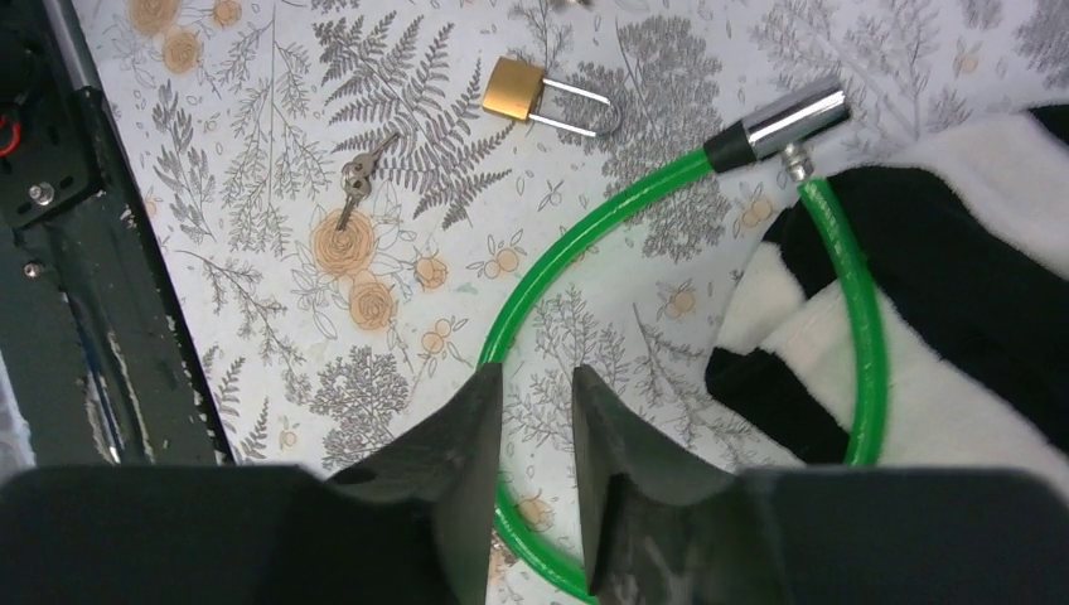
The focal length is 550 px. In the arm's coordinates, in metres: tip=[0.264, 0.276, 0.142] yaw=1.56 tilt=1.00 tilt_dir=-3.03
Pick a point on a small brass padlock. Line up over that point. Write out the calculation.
Small brass padlock: at (517, 78)
Spot straight below the gripper: (589, 372)
Gap right in the picture ≈ -0.035 m
Gap up in the picture ≈ 0.155 m
Picture right, in the arm's axes = (cos(yaw), sin(yaw)) = (cos(1.56), sin(1.56)) = (0.011, 1.000)
Picture up, in the arm's axes = (-sin(yaw), cos(yaw)) = (-1.000, 0.011)
Move = gap right · picture right + gap up · picture up = -0.035 · (0.011, 1.000) + 0.155 · (-1.000, 0.011) = (-0.155, -0.033) m
Target = tip + move = (0.264, 0.276) + (-0.155, -0.033) = (0.109, 0.243) m
Distance to move = √((-0.155)² + (-0.033)²) = 0.158 m
Lined up before moving (within 0.02 m)? 0.158 ≥ 0.02, so no
